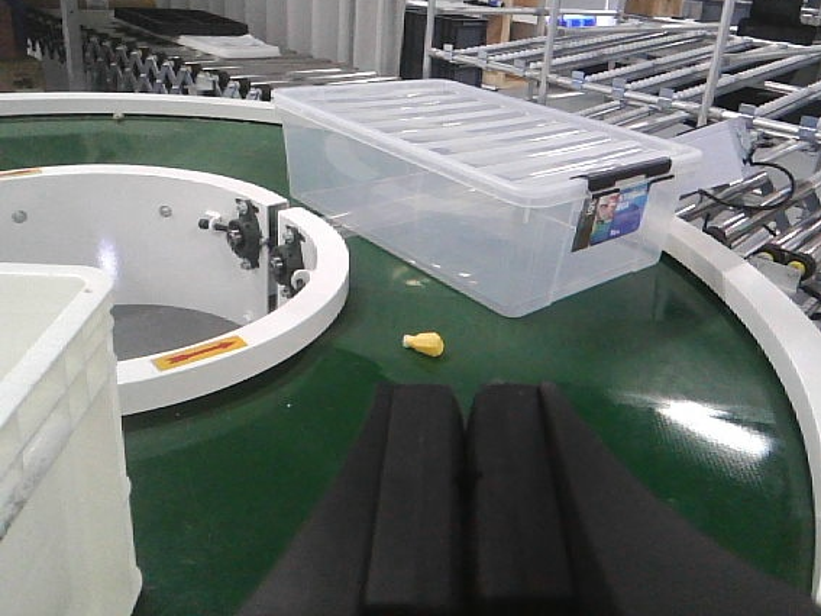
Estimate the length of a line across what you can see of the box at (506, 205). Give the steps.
True size ≈ 61.1 cm
Opposite edges: (286, 144), (661, 249)
Size in pixels = √((661 − 286)² + (249 − 144)²) = 389 px
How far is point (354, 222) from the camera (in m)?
1.079
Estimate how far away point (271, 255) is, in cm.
107.1
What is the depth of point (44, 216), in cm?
109.4
